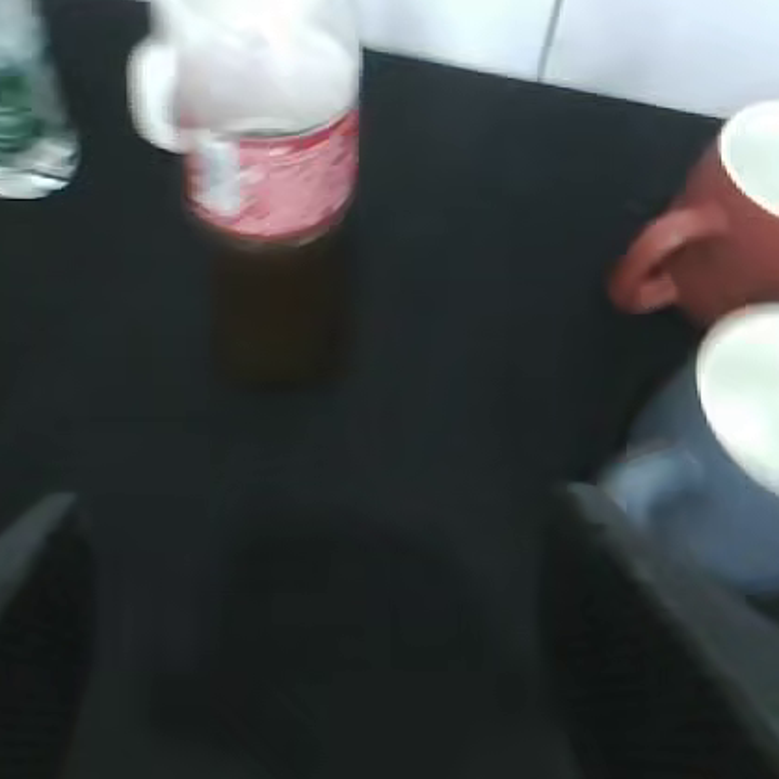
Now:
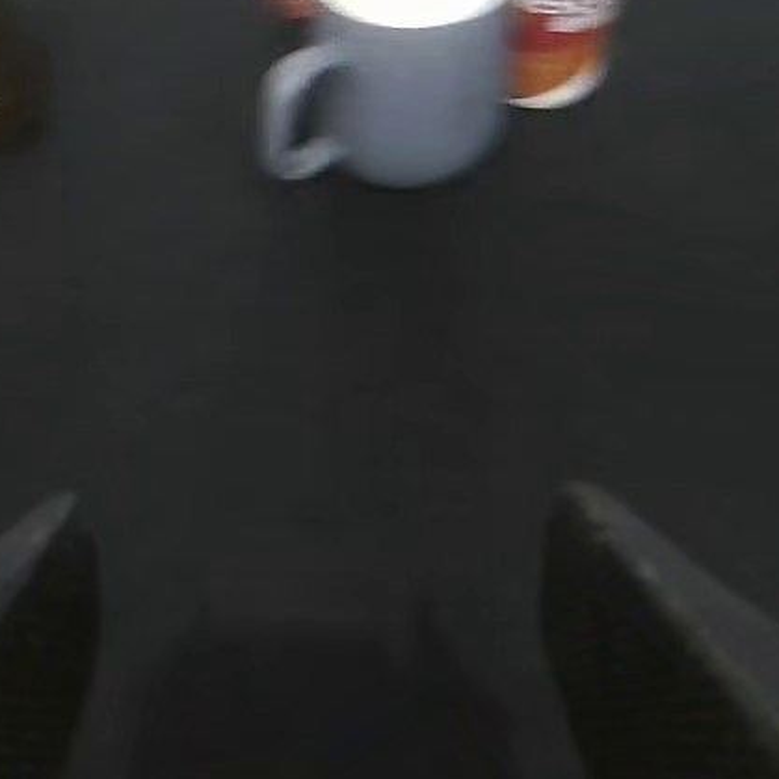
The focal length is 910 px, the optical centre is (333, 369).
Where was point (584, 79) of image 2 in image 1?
out of view
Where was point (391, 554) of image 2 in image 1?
out of view
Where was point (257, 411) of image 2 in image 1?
out of view
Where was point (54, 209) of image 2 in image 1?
[334, 511]
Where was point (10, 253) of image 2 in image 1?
[281, 557]
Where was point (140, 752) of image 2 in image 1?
out of view
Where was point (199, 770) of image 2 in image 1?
out of view
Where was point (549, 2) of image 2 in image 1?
out of view
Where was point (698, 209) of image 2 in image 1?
out of view
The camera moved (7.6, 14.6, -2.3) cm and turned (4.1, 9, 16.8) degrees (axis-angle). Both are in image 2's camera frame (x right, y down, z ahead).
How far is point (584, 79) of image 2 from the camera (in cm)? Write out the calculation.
In image 1: out of view, so can't triangulate
Estimated depth ≈ 37.7 cm
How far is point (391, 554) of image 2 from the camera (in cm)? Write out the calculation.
In image 1: out of view, so can't triangulate
Estimated depth ≈ 26.6 cm
